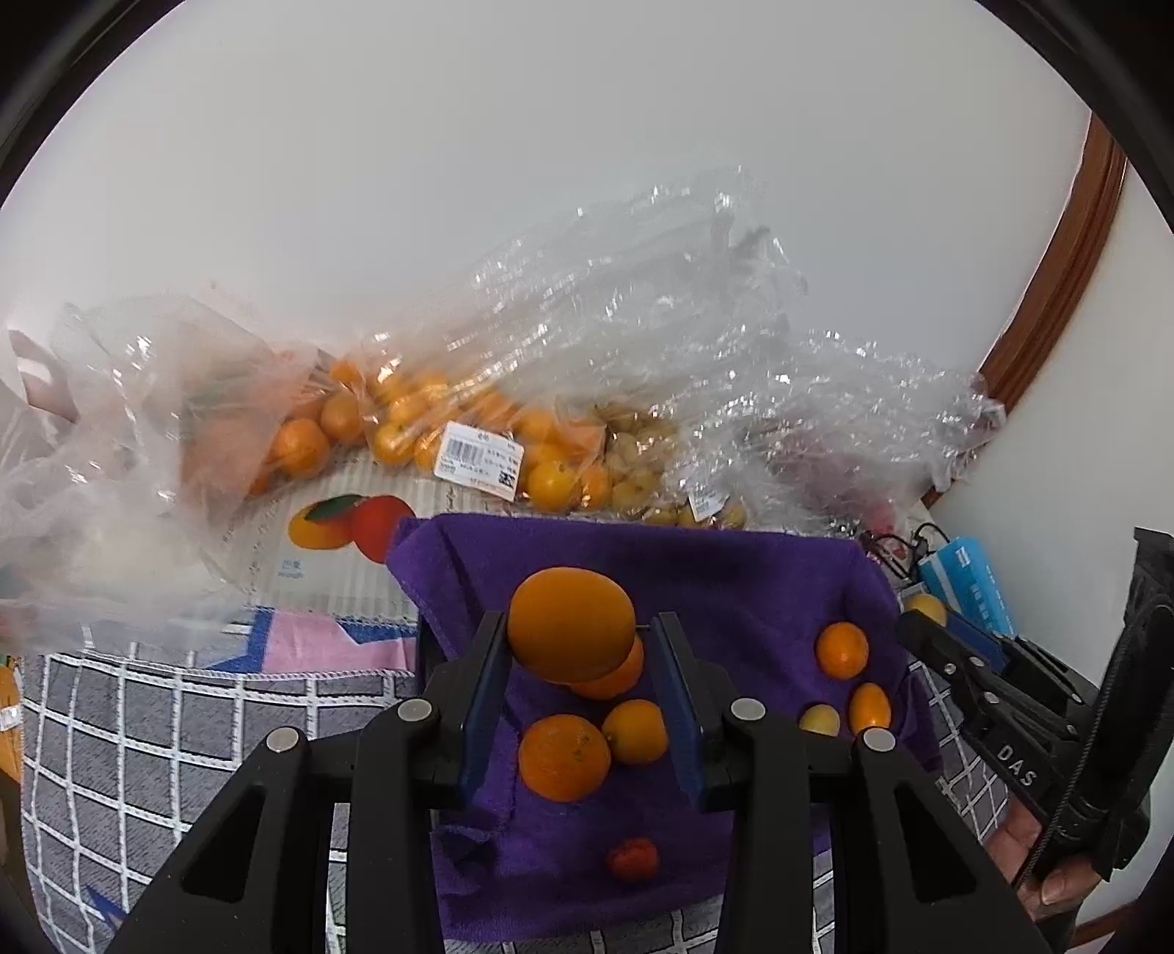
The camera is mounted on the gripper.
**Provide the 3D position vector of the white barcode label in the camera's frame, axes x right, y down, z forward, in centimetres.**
(-6.1, -3.0, 27.9)

